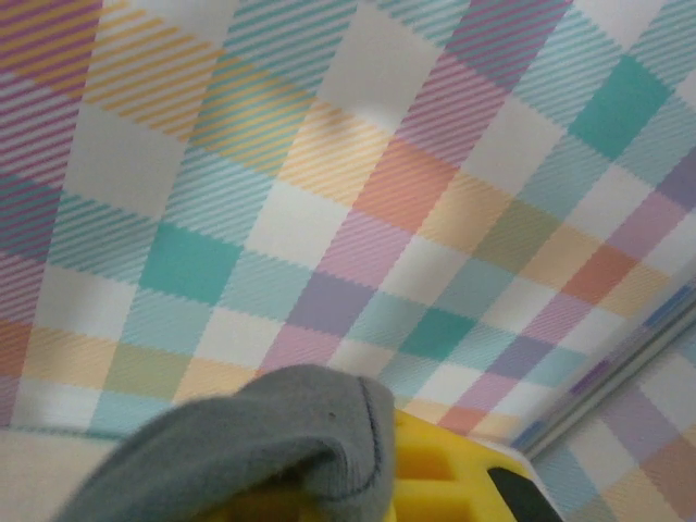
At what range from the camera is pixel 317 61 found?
0.370m

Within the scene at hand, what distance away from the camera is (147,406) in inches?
22.40

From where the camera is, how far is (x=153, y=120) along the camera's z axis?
0.370 metres

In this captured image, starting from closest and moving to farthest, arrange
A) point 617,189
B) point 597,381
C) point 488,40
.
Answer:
point 488,40, point 617,189, point 597,381

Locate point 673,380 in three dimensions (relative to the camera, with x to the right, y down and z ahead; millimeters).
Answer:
(541, 192, 689)

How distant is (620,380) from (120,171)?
2.678 ft

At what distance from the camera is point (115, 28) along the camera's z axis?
1.075 feet

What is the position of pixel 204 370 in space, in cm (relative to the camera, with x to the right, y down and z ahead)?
(-17.8, 14.0, 55.4)

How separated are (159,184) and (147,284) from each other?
121 millimetres

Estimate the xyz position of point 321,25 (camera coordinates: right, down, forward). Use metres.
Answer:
(-0.017, -0.198, 0.355)

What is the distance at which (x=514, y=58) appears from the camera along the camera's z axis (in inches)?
15.82

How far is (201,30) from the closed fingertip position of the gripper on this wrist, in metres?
0.350

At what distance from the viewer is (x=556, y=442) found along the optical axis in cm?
80.9

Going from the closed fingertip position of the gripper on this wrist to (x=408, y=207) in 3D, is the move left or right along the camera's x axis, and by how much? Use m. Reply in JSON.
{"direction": "right", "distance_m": 0.073}

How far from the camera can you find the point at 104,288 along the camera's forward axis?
456 millimetres

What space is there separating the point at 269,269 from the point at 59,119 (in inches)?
9.43

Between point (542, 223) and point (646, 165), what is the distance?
0.452ft

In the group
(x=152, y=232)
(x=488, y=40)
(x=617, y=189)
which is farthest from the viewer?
(x=617, y=189)

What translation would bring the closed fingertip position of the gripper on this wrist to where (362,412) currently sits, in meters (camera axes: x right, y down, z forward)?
(0.003, -0.006, -0.011)

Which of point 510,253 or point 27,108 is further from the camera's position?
point 510,253

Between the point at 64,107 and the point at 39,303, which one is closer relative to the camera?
the point at 64,107

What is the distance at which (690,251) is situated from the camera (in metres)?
0.618

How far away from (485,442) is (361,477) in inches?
33.23

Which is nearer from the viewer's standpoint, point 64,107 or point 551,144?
point 64,107

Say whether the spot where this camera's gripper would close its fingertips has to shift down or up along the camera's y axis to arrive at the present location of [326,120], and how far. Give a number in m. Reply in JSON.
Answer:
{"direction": "up", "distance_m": 0.169}

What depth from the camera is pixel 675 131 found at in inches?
19.22
